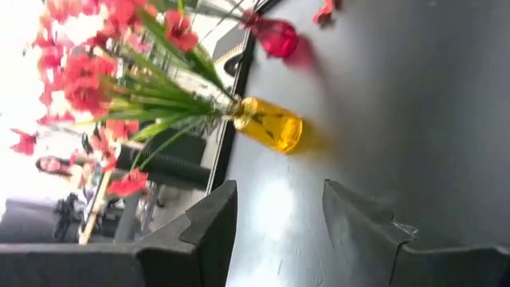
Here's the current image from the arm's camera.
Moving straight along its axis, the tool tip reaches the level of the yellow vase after 0.26 m.
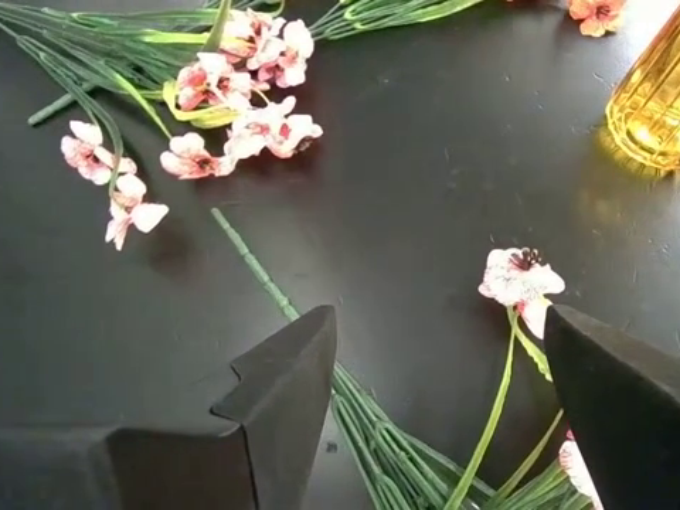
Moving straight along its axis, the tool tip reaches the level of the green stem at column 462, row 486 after 0.05 m.
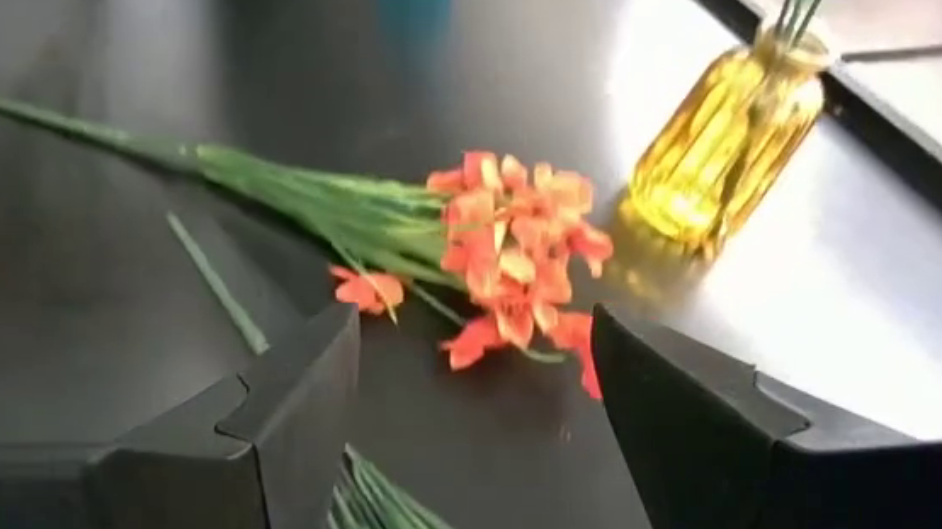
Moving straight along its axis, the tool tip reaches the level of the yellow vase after 0.16 m.
